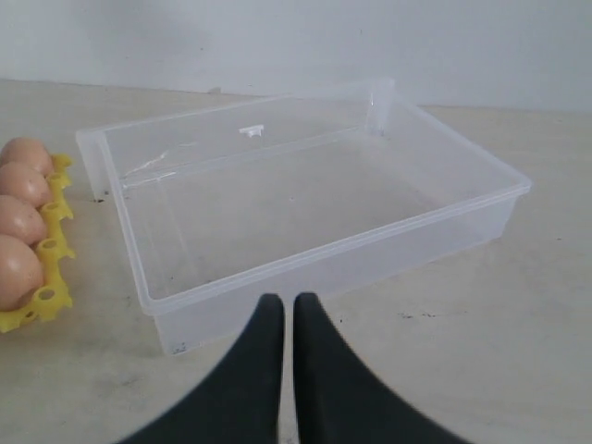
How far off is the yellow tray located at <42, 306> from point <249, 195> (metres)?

0.214 metres

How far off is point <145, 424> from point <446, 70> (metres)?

0.539 metres

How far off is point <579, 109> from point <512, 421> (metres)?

0.490 metres

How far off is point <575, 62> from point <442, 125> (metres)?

0.260 metres

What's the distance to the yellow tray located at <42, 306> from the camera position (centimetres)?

31.6 centimetres

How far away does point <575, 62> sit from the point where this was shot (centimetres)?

57.6 centimetres

